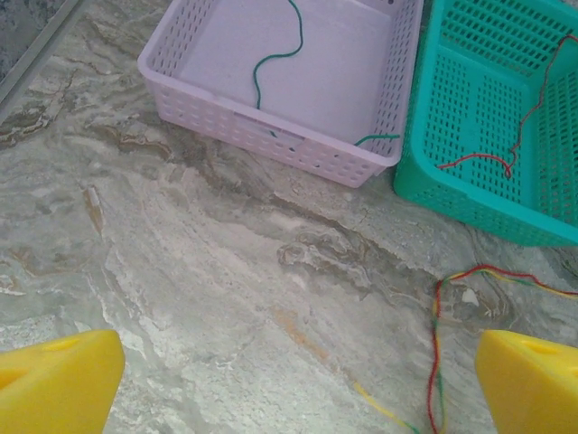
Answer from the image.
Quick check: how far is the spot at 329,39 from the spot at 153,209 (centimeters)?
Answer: 33.2cm.
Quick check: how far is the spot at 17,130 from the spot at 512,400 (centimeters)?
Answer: 43.2cm.
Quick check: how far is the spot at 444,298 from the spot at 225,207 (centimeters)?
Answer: 25.9cm.
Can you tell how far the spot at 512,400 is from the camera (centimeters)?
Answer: 8.0cm.
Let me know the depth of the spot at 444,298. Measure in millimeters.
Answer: 390mm.
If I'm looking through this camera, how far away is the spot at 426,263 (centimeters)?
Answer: 40.0cm.
